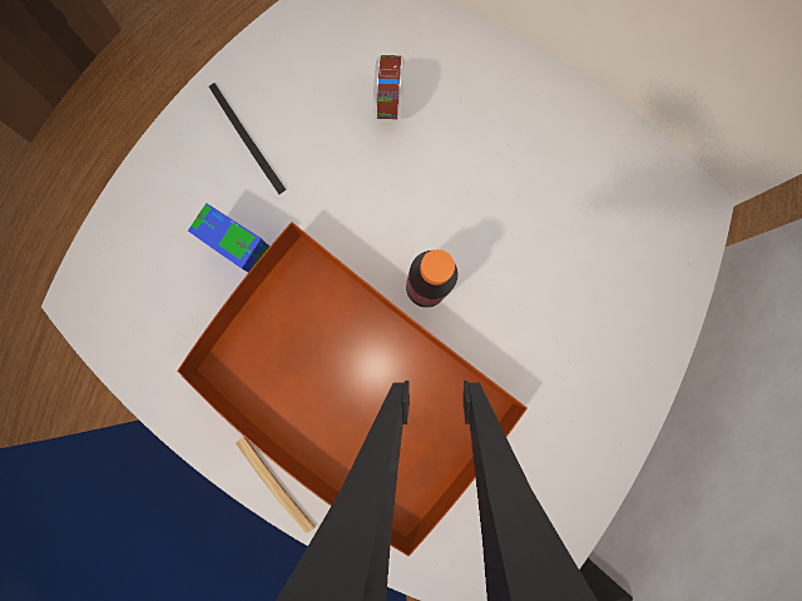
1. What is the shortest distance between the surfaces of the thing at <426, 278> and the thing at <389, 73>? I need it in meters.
0.188 m
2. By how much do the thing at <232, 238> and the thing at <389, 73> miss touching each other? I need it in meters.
0.203 m
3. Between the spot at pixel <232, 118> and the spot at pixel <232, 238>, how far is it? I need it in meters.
0.211 m
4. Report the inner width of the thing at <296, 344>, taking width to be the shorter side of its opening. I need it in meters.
0.207 m
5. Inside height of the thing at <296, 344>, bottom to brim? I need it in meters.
0.045 m
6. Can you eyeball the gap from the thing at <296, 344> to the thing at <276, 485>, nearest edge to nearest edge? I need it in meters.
0.018 m
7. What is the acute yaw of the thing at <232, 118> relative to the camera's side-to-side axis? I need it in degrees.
52 degrees
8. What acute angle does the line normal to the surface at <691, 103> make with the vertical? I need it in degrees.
90 degrees
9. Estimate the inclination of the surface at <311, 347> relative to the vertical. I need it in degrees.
90 degrees
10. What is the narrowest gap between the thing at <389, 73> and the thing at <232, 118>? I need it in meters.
0.143 m
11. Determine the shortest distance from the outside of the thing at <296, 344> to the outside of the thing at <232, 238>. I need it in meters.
0.005 m
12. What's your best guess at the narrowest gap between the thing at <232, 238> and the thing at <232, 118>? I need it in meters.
0.062 m
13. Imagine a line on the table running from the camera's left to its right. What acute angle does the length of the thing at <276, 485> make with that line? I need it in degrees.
54 degrees
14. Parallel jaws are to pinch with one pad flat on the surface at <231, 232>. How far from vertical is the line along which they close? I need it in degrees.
0 degrees
